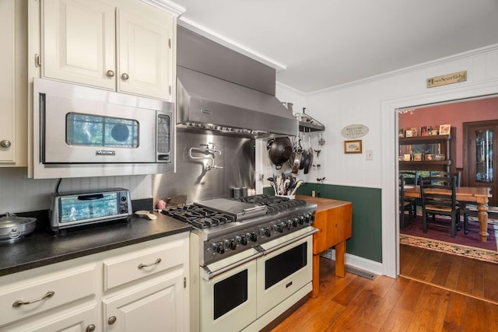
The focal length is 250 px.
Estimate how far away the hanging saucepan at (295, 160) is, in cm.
306.2
